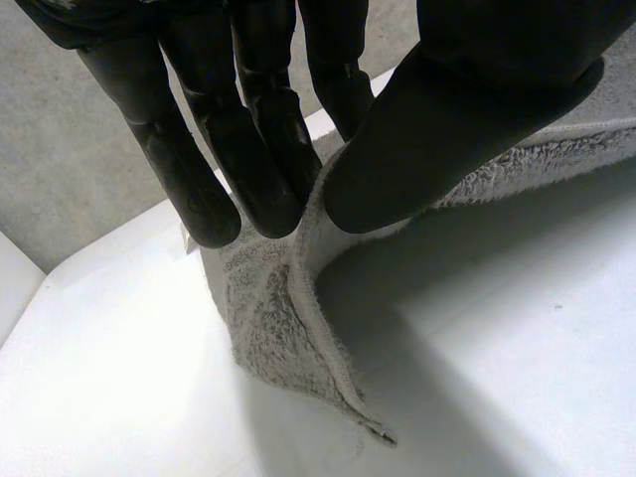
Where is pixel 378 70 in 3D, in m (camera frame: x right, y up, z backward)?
(0.105, 0.305, -0.688)

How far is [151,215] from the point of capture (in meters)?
0.61

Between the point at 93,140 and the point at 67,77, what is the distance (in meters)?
0.09

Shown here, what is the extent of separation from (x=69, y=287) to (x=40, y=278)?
0.407 feet

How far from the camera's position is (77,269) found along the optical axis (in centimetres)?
55.5

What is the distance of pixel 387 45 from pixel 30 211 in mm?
639

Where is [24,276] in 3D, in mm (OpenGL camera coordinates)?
(-426, -51, -559)

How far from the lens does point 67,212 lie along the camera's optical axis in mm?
604

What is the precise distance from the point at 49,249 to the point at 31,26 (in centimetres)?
31.9

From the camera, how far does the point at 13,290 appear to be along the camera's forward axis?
20.56 inches

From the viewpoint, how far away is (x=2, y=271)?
1.725ft

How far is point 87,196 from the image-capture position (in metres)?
0.61

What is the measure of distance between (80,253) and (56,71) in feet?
0.88

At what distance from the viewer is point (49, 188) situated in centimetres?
58.4

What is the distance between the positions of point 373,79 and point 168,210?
413mm

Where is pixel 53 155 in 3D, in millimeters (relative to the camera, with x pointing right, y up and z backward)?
(-393, 128, -571)

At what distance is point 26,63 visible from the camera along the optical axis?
52.2cm

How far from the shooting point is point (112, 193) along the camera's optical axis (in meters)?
0.62
